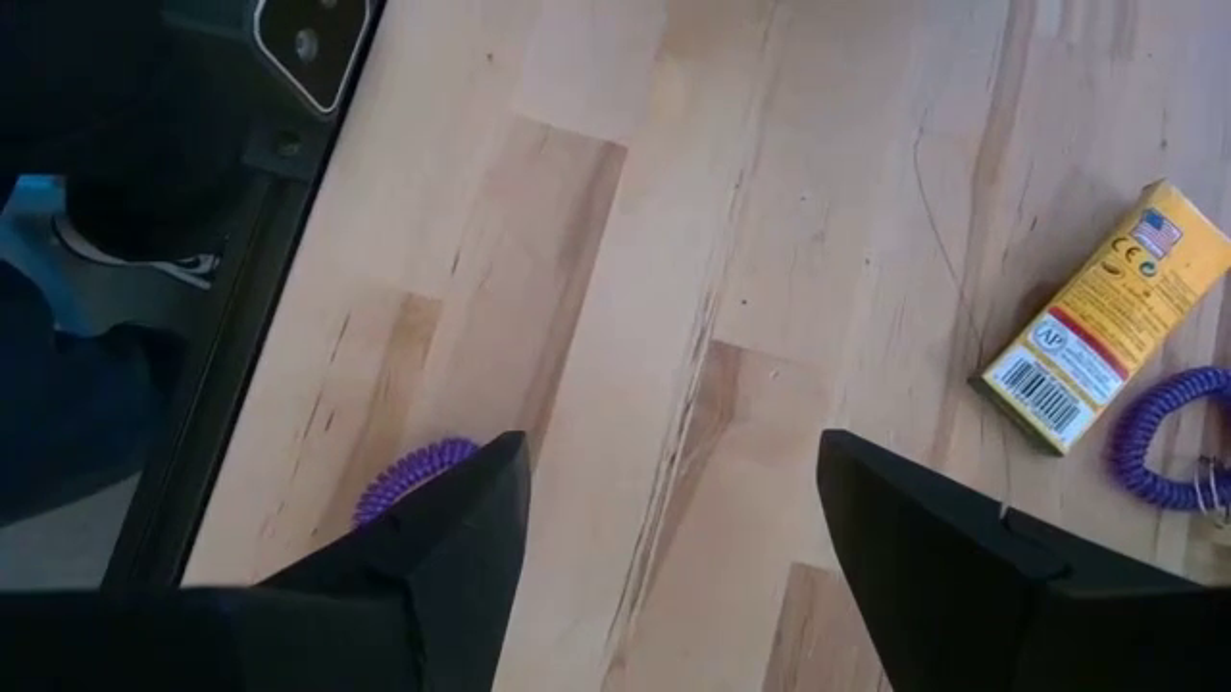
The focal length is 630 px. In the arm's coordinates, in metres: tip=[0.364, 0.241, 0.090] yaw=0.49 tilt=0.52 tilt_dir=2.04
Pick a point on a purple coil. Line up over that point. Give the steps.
Purple coil: pixel (412, 468)
Where the gripper would land: (657, 450)
Error right in the image: about -0.075 m
Error up in the image: about -0.005 m
Image right, in the arm's axes = (cos(yaw), sin(yaw)) = (cos(0.49), sin(0.49)) = (0.882, 0.471)
Image up, in the arm's axes = (-sin(yaw), cos(yaw)) = (-0.471, 0.882)
Move = error right * image right + error up * image up = -0.075 * (0.882, 0.471) + (-0.005) * (-0.471, 0.882) = (-0.064, -0.040) m
Goal = tip + move = (0.364, 0.241) + (-0.064, -0.040) = (0.300, 0.201) m
Distance to move = sqrt((-0.064)^2 + (-0.040)^2) = 0.075 m
Lined up before moving (within 0.02 m)? 0.075 >= 0.02, so no
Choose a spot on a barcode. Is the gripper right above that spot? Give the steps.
Barcode: pixel (1028, 381)
Where the gripper would land: (657, 450)
Error right in the image: about 0.120 m
Error up in the image: about 0.022 m
Image right, in the arm's axes = (cos(yaw), sin(yaw)) = (cos(0.49), sin(0.49)) = (0.882, 0.471)
Image up, in the arm's axes = (-sin(yaw), cos(yaw)) = (-0.471, 0.882)
Move = error right * image right + error up * image up = 0.120 * (0.882, 0.471) + 0.022 * (-0.471, 0.882) = (0.095, 0.076) m
Goal = tip + move = (0.364, 0.241) + (0.095, 0.076) = (0.459, 0.317) m
Distance to move = sqrt(0.095^2 + 0.076^2) = 0.122 m
Lined up (within 0.02 m)? 0.122 >= 0.02, so no
